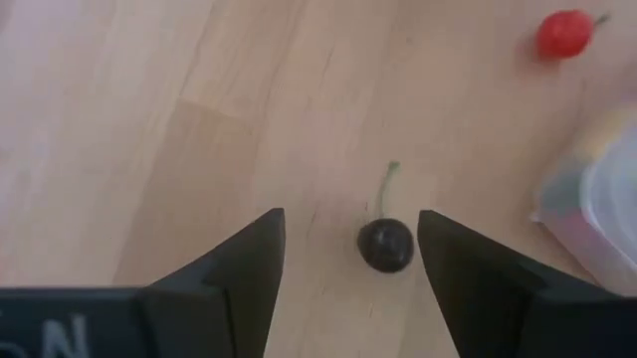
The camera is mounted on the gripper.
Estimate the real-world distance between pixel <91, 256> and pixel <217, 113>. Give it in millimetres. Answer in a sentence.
It comes to 91 mm.
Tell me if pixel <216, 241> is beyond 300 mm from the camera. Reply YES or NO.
NO
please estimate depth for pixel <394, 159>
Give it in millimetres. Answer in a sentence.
Its depth is about 169 mm.
